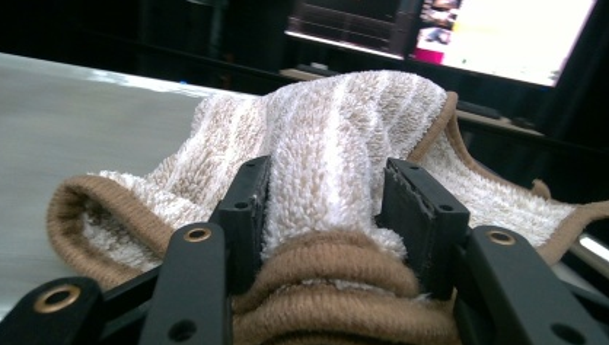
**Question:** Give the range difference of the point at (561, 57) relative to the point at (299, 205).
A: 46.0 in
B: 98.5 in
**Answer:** A: 46.0 in

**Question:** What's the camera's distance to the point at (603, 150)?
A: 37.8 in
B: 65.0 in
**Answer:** A: 37.8 in

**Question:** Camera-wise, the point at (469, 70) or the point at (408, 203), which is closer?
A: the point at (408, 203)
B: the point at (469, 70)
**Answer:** A: the point at (408, 203)

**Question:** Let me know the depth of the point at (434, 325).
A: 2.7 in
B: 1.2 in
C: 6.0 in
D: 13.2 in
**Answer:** A: 2.7 in

